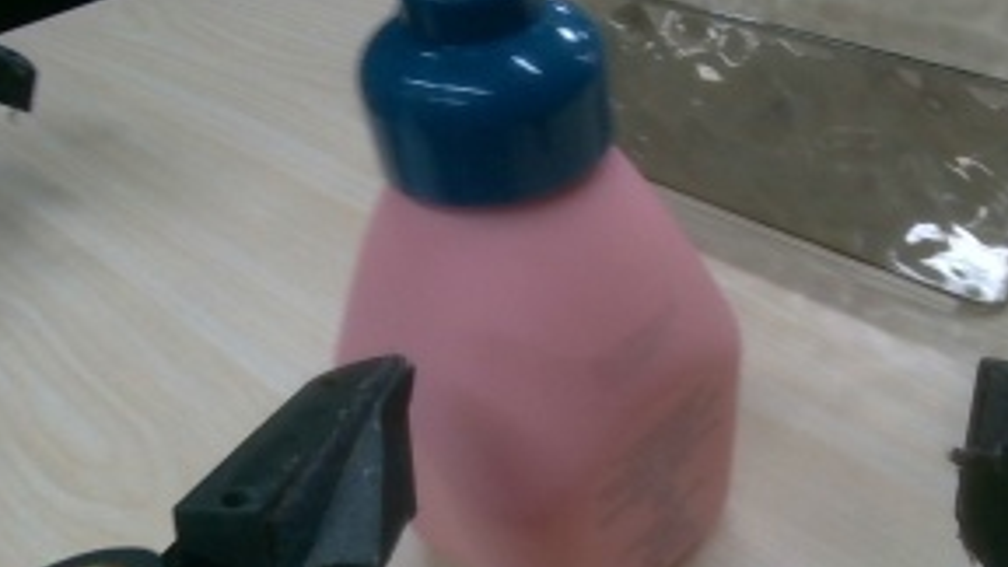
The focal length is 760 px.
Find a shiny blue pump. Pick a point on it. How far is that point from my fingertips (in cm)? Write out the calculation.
Where the fingertips would meet: pixel (675, 391), depth ≈ 11.2 cm
Shiny blue pump: pixel (484, 64), depth ≈ 10.3 cm
Forward = object depth − fingertip depth = 10.3 − 11.2 = -0.9 cm
Right of the fingertips ≈ -2.7 cm
Down from the fingertips ≈ -4.5 cm
Straight-line distance = √(forward² + right² + down²) = √((-0.9)² + (-2.7)² + (-4.5)²) = 5.3 cm
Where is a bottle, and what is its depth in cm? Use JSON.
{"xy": [537, 285], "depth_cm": 11.8}
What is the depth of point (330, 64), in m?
0.412
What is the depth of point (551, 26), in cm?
10.7
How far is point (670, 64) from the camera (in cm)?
26.5
